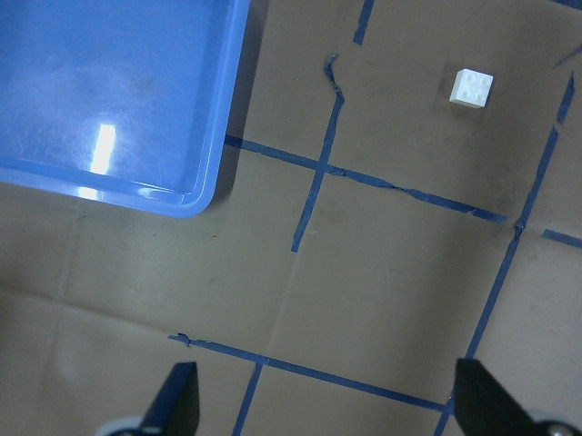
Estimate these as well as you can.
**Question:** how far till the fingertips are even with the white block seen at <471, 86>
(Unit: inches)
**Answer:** approximately 11.4 in

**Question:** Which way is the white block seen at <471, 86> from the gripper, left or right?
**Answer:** right

